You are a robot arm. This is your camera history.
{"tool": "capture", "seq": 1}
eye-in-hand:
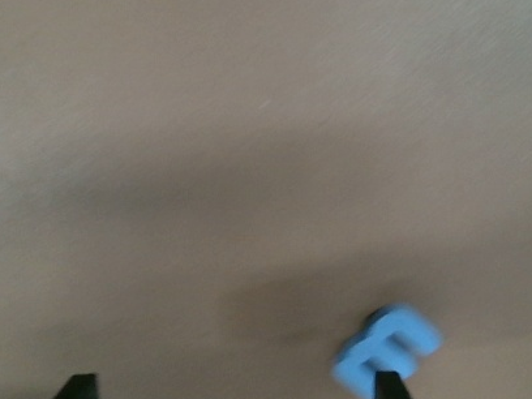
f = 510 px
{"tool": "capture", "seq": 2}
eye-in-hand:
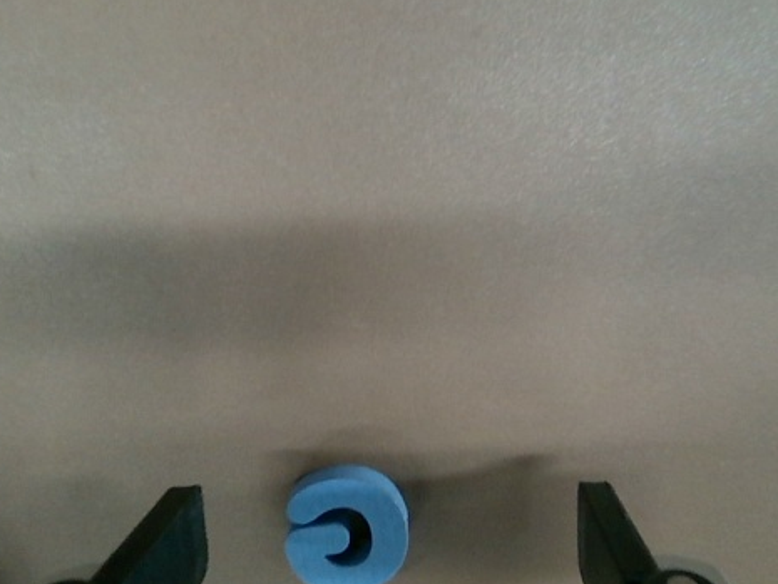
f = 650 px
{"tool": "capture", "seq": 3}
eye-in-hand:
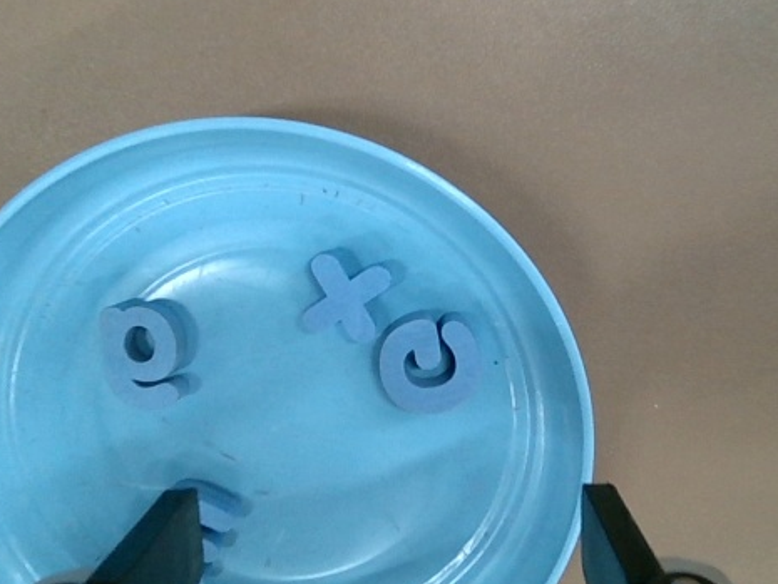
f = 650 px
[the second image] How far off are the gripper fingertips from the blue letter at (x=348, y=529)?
Distance is 0.5 inches.
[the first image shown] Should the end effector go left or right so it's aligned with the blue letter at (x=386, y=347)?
Going by the photo, right.
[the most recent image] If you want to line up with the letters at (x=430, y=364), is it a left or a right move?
Right, judging by the image.
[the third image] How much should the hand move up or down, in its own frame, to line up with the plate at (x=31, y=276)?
Nudge it 2.0 inches up.
